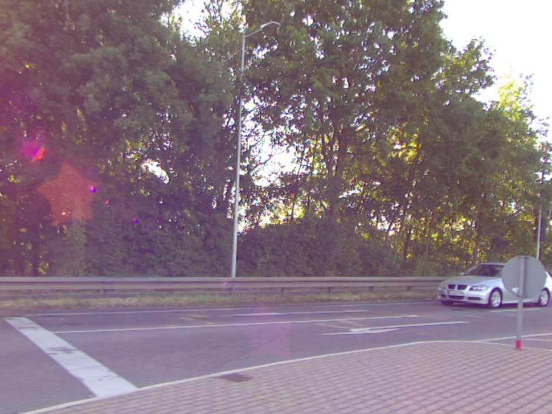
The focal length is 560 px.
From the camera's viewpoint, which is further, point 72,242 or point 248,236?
point 248,236

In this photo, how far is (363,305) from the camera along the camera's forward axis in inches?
638

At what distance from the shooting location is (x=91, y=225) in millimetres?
17707

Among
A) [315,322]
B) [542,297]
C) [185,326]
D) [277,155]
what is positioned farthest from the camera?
[277,155]

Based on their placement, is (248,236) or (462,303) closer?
(462,303)

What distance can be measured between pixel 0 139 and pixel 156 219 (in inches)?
232

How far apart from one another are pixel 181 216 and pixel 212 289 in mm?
4005

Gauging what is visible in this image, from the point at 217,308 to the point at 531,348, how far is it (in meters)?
7.17

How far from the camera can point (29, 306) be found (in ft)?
40.7

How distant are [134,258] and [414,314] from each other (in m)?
9.48

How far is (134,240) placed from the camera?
18612mm

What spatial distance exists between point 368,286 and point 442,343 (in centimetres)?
1160

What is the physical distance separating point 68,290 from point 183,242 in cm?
635

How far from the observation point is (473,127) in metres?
24.6

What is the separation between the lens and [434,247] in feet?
105

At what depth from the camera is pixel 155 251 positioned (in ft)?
62.3

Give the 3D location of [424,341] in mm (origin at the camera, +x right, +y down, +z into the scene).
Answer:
(2184, 1947, 8744)

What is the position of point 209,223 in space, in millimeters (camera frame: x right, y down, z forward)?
(-2453, 585, 20416)

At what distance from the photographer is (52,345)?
7635 millimetres

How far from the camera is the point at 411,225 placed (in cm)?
3665

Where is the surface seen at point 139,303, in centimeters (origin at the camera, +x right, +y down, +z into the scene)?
(-351, 239, 1406)

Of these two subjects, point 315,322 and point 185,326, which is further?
point 315,322

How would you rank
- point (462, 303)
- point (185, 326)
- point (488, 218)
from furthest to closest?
point (488, 218), point (462, 303), point (185, 326)
